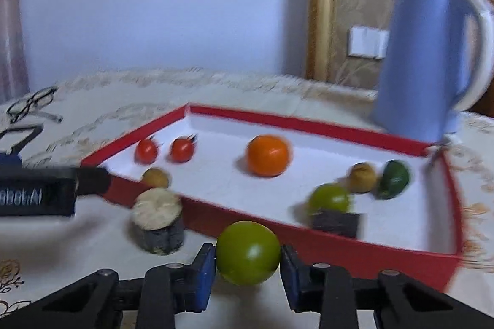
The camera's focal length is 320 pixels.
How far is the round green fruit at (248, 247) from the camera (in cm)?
14.5
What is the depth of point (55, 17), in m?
1.012
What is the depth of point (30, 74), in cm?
114.7
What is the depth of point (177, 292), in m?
0.092
